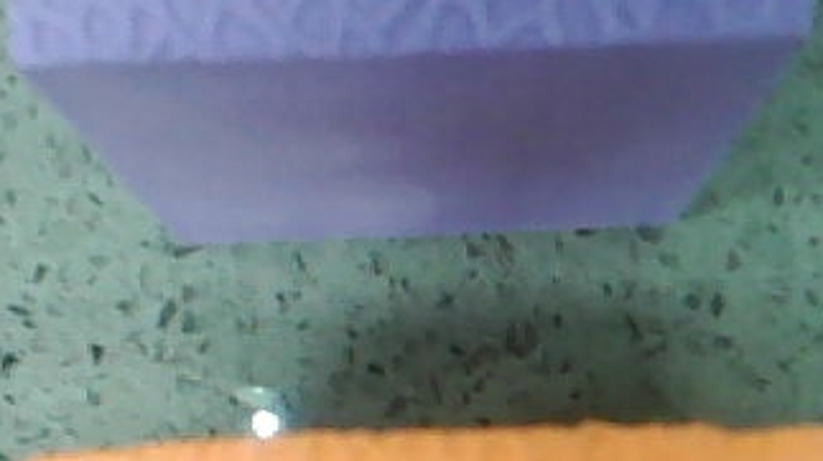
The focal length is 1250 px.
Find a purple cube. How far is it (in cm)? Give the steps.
Position in the image: (324, 16)
Edges: (11, 17), (808, 17)
Span in pixels = 808 − 11 = 797 px
True span ≈ 5.9 cm
Depth = focal length × true span / span in pixels = 1250 × 5.9 / 797 = 9.3 cm
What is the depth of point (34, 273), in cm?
15.1
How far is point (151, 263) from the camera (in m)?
0.151
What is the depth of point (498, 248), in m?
0.150
